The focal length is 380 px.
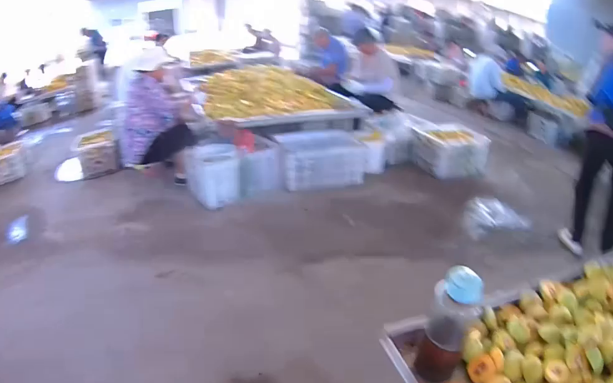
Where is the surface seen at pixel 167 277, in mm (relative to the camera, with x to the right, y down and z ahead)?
(-608, 368, 1568)

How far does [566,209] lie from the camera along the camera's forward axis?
222.4cm

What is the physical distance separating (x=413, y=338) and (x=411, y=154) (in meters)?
2.293

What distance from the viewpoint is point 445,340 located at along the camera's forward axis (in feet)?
2.140

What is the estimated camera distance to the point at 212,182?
2210 mm

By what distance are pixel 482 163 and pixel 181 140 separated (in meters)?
2.215

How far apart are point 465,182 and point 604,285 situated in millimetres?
1786

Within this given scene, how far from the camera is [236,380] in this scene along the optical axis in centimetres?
112.0

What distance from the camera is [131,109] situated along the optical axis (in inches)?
99.48

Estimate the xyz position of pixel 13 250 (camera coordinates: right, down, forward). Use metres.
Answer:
(-1.726, 0.275, 1.763)

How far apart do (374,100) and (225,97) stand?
1.217 metres

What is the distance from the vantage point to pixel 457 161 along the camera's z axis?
2.652m

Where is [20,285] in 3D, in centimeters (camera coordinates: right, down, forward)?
(-137.9, 39.8, 143.0)

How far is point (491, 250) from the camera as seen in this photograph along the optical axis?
1.969 metres

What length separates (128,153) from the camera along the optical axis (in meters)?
2.538

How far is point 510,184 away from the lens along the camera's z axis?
255.4 centimetres

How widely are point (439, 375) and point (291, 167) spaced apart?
71.24 inches
